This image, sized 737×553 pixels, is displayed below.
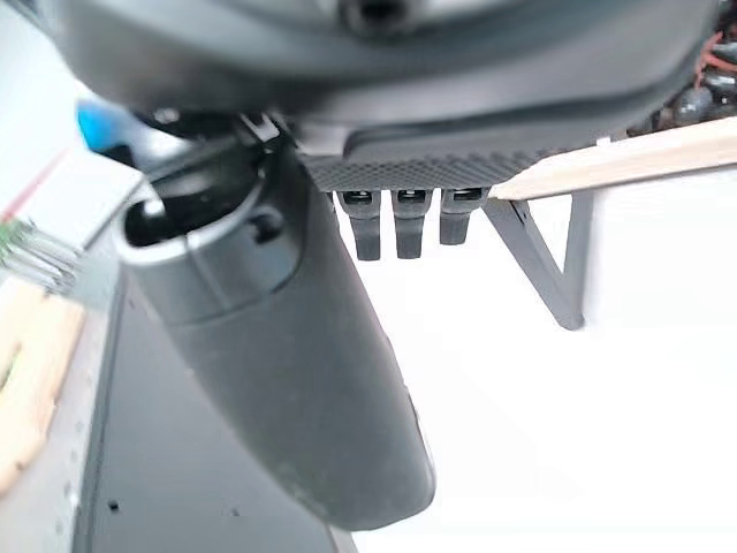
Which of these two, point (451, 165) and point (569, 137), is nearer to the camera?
point (569, 137)

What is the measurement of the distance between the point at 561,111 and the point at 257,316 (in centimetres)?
5.2

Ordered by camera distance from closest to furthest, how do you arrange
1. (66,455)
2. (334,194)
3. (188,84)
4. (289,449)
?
(188,84), (289,449), (334,194), (66,455)

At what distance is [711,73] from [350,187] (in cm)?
23.8

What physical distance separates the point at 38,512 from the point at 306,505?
55.2 centimetres

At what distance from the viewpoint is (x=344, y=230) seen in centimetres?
14.8

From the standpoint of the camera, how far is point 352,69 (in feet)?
0.13

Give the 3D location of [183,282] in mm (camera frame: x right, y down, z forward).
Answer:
(-27, -1, 51)

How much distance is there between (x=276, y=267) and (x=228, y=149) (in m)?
0.02

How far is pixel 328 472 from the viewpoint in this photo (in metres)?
0.07

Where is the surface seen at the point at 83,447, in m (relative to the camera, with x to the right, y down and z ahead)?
(-0.353, 0.200, 0.430)

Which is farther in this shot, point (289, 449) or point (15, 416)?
point (15, 416)

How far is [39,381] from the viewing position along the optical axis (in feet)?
1.91

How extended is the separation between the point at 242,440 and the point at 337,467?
0.069 ft

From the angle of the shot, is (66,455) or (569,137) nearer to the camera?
(569,137)

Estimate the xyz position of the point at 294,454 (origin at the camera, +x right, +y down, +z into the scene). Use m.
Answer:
(-0.015, 0.034, 0.070)

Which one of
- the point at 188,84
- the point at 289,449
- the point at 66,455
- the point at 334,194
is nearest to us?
the point at 188,84

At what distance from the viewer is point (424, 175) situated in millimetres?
80

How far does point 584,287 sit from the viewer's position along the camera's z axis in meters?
0.54

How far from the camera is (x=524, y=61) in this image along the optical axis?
1.56 inches

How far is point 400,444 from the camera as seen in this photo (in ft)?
0.26

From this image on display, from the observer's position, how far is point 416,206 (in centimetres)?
12.6
